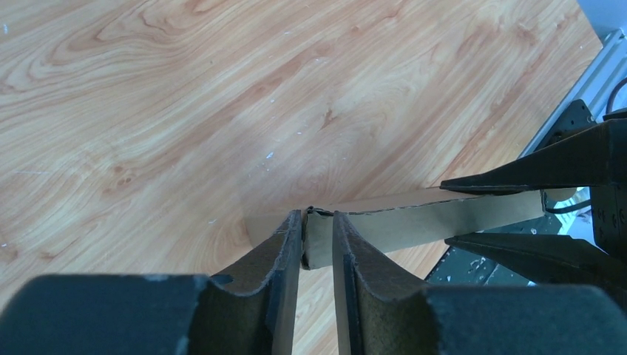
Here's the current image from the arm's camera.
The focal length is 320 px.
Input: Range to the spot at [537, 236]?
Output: 188 mm
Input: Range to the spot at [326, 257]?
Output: 167 mm
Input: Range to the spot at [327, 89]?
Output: 333 mm
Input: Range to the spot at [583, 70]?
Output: 510 mm
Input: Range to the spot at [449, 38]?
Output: 407 mm
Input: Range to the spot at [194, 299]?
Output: 31 mm
